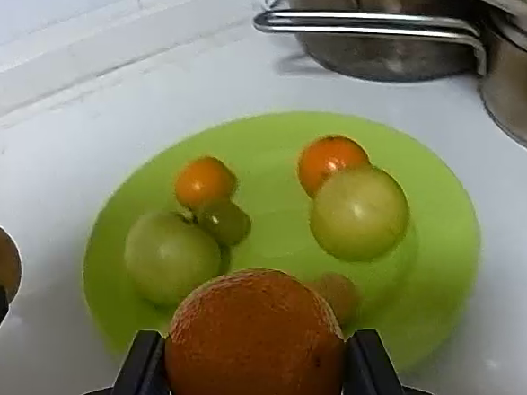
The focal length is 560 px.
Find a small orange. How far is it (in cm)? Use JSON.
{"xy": [325, 155], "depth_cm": 31.5}
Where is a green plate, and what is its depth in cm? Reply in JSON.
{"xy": [415, 289], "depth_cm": 26.7}
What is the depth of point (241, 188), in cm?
35.5
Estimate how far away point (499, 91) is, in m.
0.352
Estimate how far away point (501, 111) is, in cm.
35.9
